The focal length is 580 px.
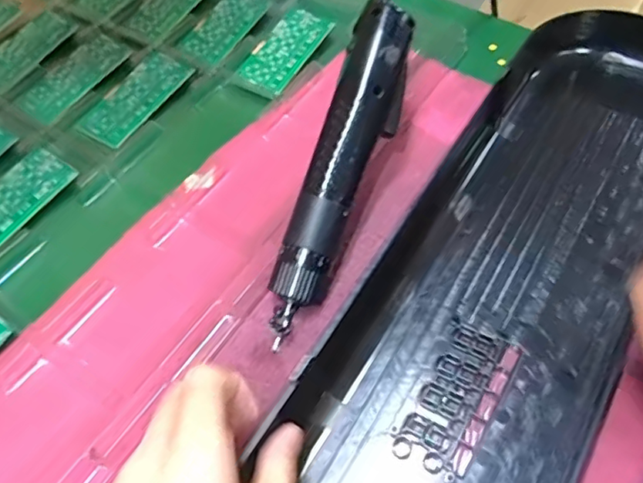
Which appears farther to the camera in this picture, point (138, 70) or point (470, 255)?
point (138, 70)

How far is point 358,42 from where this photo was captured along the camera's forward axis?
362 millimetres

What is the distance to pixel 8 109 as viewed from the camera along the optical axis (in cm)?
48.6

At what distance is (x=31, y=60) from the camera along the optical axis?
51.9cm

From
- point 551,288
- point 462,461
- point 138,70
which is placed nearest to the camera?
point 462,461

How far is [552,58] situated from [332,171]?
218mm

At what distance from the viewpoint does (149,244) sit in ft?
1.316

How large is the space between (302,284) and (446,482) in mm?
131

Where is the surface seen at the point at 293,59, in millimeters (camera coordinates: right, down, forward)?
(-24, -155, 485)

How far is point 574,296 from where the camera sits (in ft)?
1.114

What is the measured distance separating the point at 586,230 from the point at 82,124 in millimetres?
383

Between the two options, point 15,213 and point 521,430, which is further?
point 15,213

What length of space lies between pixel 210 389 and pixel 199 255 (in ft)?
0.478

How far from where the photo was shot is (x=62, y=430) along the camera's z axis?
1.111 ft

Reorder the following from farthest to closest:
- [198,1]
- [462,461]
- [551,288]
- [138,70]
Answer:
[198,1] > [138,70] > [551,288] > [462,461]

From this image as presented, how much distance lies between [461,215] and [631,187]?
12.0 centimetres

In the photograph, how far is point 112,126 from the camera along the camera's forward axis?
1.525 ft

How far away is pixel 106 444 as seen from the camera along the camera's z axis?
0.330 metres

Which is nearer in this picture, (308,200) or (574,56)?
(308,200)

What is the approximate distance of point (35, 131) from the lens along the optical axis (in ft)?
1.532

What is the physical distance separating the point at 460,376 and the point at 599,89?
262 millimetres

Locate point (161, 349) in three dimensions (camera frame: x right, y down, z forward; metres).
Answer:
(-0.094, 0.064, 0.359)

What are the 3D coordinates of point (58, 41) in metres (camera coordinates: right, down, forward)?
(-0.237, -0.182, 0.535)
